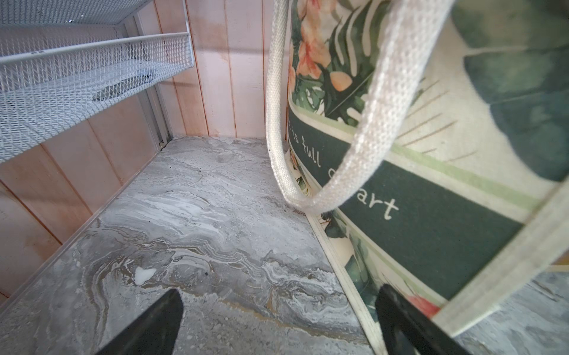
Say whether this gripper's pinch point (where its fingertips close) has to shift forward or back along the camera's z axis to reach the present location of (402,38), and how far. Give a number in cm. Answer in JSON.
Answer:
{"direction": "back", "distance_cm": 1.9}

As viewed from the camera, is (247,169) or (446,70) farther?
(247,169)

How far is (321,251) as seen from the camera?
23.4cm

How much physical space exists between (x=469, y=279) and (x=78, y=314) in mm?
295

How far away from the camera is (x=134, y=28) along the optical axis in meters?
0.354

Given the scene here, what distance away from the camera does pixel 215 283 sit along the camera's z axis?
203 mm

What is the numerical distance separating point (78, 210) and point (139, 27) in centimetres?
31.4

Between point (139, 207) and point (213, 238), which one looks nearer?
point (213, 238)

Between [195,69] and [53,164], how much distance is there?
27.2 cm

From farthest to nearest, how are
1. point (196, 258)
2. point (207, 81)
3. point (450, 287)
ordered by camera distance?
1. point (207, 81)
2. point (196, 258)
3. point (450, 287)

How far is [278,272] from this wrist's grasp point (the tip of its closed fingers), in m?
0.126

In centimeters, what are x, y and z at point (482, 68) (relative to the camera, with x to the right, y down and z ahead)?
(7.8, -4.1, 7.6)

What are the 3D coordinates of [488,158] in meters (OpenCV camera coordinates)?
(0.088, -0.010, 0.083)

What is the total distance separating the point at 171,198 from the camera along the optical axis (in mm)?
295

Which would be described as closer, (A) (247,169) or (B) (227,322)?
(B) (227,322)

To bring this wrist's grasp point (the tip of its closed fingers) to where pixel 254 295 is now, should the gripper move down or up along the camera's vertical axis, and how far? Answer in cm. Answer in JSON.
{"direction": "down", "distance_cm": 5.2}

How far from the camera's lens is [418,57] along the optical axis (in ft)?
0.255

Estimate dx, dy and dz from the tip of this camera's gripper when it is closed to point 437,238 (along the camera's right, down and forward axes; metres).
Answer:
(0.085, -0.023, 0.012)

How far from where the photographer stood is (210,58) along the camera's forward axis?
0.395m

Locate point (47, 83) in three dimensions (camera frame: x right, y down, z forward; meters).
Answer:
(-0.170, -0.069, 0.146)

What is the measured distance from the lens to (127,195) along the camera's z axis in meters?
0.297

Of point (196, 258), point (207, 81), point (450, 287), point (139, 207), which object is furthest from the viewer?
point (207, 81)

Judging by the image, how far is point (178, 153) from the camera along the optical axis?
388 mm

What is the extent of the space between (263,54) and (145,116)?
0.273 m

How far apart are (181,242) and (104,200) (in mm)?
220

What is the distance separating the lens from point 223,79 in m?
0.415

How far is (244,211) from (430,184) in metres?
0.220
